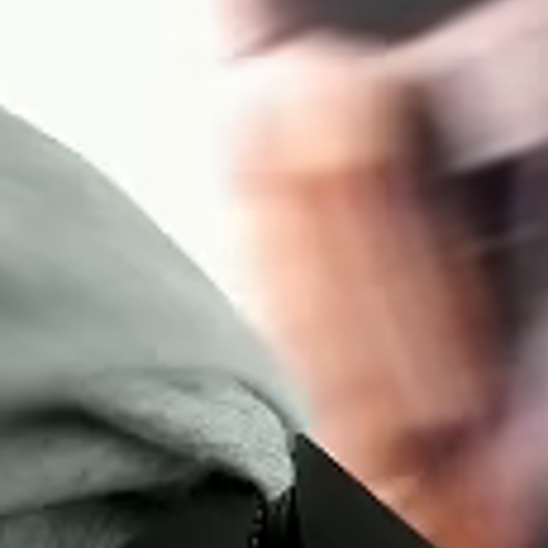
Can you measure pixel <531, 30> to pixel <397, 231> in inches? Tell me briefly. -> That's roughly 3.8 inches.
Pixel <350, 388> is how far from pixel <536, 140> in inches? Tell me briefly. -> Straight line: 4.9 inches.
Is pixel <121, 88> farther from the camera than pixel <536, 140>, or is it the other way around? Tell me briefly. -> Pixel <536, 140> is further.
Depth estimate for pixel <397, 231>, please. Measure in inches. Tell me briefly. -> 16.4 inches from the camera.
